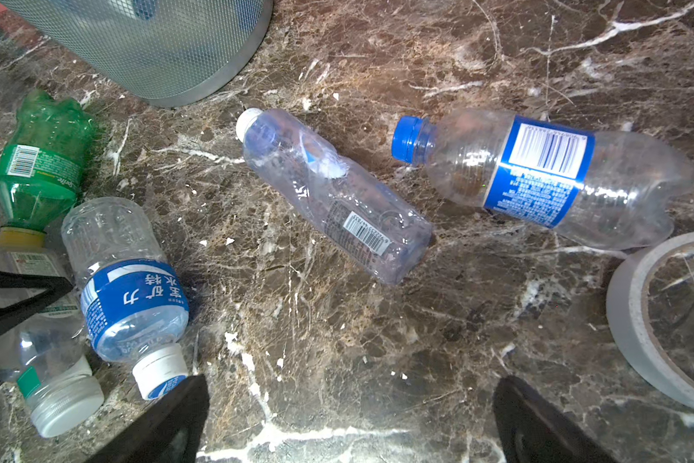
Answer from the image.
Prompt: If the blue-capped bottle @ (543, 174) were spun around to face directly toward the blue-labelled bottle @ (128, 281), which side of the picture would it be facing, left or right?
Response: left

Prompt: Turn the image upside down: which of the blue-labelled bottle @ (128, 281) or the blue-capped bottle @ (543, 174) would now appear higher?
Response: the blue-labelled bottle

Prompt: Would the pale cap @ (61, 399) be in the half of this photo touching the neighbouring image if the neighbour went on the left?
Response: yes

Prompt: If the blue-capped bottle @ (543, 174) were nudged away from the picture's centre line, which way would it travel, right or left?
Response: right

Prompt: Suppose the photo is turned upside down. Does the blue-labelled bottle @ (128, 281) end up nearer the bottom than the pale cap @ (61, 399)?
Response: yes

